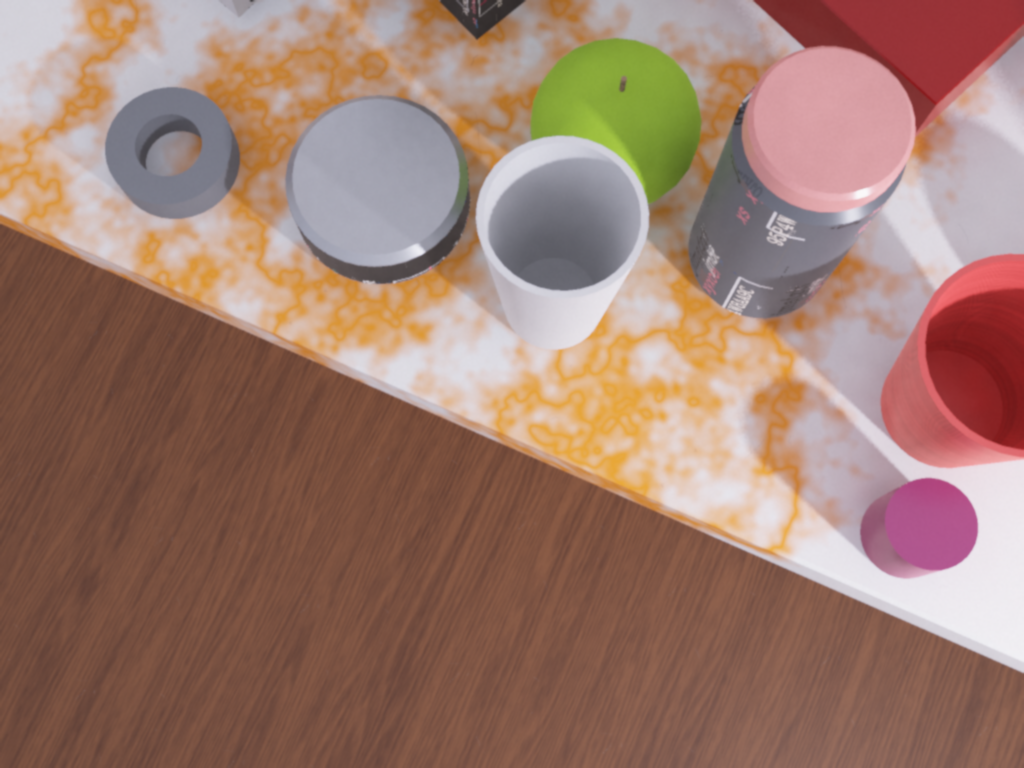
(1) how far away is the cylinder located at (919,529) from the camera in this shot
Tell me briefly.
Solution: About 53.7 cm.
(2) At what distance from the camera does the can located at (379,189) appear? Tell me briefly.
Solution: Estimated at 57.9 cm.
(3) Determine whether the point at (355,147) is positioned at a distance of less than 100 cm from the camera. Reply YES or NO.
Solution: YES
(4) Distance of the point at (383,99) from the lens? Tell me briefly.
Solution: The point at (383,99) sits about 59.0 cm away.
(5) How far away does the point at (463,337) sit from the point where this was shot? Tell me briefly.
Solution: I'd say 59.9 cm.
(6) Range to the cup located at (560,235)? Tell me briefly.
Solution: The depth is 58.0 cm.
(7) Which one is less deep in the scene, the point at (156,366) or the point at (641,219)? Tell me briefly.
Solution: Looks like the point at (641,219).
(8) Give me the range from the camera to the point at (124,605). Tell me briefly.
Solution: Its depth is about 121.6 cm.
